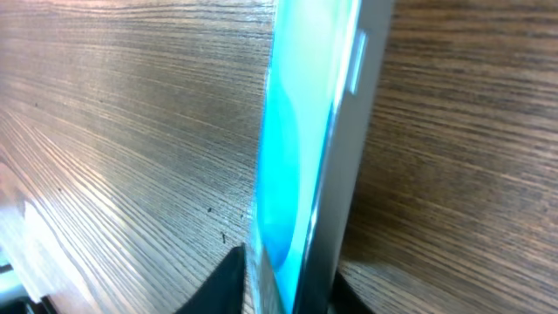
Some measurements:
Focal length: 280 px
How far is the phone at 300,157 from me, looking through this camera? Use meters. The phone at 300,157 is at a depth of 0.082 meters.
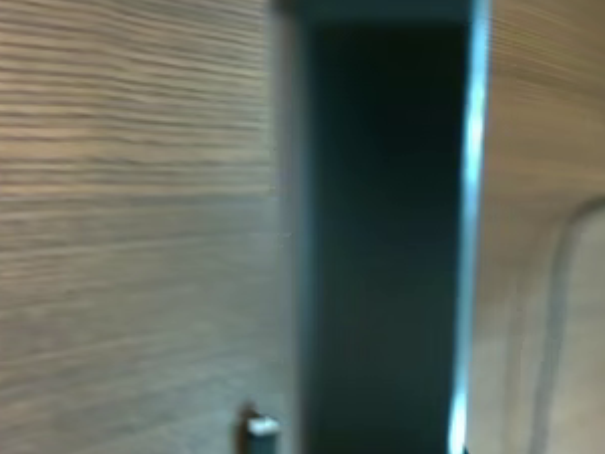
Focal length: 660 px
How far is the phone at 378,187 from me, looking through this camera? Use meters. The phone at 378,187 is at a depth of 0.052 meters.
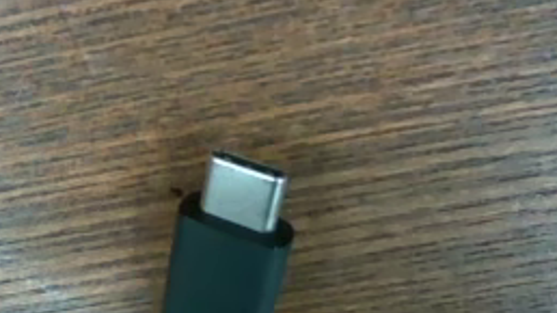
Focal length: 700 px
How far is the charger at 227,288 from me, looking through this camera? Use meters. The charger at 227,288 is at a depth of 0.078 meters.
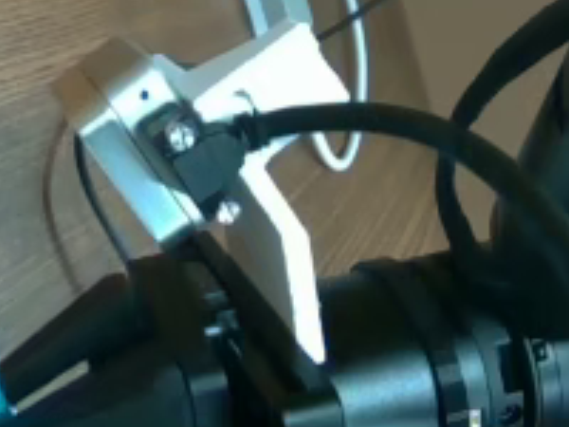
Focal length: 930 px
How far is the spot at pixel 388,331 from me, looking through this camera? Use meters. The spot at pixel 388,331 is at a depth of 0.229 meters.
